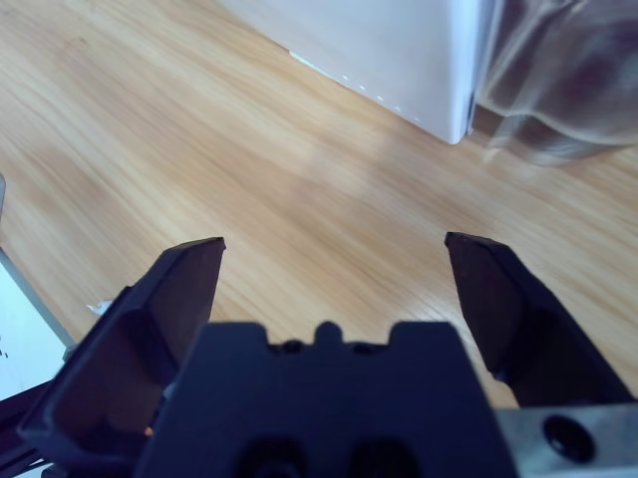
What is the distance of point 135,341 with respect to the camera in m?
0.073

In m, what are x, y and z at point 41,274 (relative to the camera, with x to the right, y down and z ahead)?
(-0.354, 0.027, 0.359)

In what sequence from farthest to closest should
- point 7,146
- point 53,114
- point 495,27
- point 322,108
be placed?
point 7,146
point 53,114
point 322,108
point 495,27

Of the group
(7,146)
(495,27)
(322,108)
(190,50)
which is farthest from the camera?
(7,146)

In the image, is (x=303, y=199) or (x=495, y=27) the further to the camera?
(x=303, y=199)

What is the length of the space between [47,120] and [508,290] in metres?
0.452

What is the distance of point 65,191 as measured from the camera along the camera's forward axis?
1.036 ft

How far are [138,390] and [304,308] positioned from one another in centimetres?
15.1

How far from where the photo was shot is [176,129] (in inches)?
9.65

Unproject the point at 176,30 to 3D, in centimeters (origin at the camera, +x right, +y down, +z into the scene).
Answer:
(-11.9, -17.7, 23.1)

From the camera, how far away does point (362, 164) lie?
191 mm

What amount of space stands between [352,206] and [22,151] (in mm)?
418

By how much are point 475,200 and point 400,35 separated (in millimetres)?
115

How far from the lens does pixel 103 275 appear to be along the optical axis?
1.014ft

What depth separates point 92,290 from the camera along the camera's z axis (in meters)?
0.321

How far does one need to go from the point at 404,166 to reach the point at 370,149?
0.024 metres

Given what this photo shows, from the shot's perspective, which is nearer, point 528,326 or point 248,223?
point 528,326

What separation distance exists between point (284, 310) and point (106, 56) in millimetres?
285

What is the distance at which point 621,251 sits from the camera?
147mm

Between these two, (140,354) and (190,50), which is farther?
(190,50)

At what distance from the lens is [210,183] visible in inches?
9.40

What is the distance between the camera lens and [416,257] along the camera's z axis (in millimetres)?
186

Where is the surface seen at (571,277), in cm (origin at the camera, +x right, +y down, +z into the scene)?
(13.0, 1.3, 15.6)
